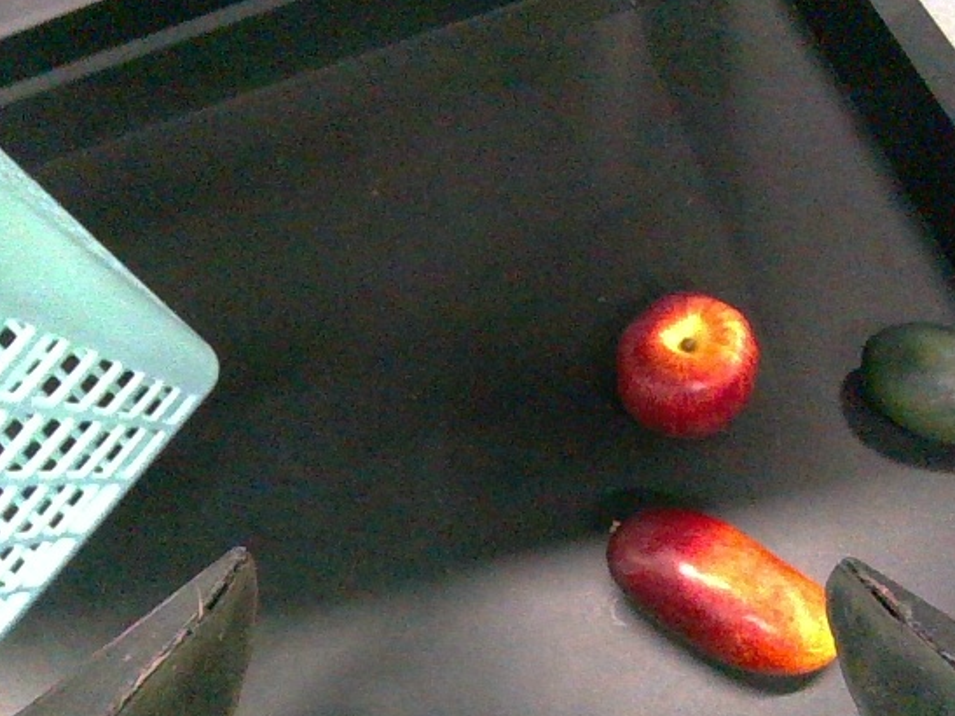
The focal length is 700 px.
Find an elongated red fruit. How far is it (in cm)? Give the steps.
Location: (720, 591)
Endpoints: (619, 523), (828, 664)
Size in pixels = sqrt((828 - 619)**2 + (664 - 523)**2) = 252 px
Actual size ~ 12.1 cm
Distance from the camera = focal length * actual size / size in pixels = 700 * 12.1 / 252 = 33.6 cm
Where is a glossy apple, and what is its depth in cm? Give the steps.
Location: (688, 362)
Endpoints: (687, 292), (687, 437)
Size in pixels = 437 - 292 = 145 px
Actual size ~ 8.4 cm
Distance from the camera = focal length * actual size / size in pixels = 700 * 8.4 / 145 = 40.6 cm
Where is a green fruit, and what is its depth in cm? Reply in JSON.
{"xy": [952, 386], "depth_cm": 35.9}
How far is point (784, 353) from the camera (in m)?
0.44
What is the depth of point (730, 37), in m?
0.56
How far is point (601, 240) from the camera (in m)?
0.51
